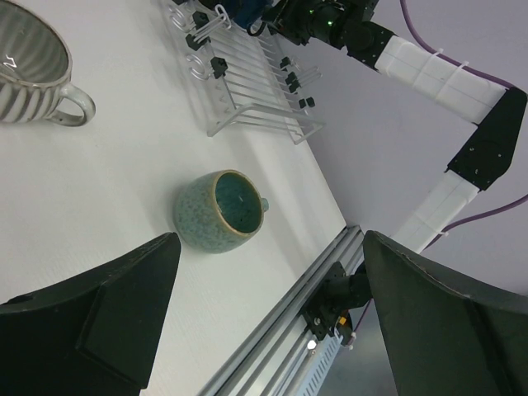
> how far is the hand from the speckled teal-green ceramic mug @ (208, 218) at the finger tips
24.3 cm
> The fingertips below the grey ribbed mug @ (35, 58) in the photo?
yes
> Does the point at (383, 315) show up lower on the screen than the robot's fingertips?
yes
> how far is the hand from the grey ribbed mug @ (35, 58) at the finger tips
32.5 cm
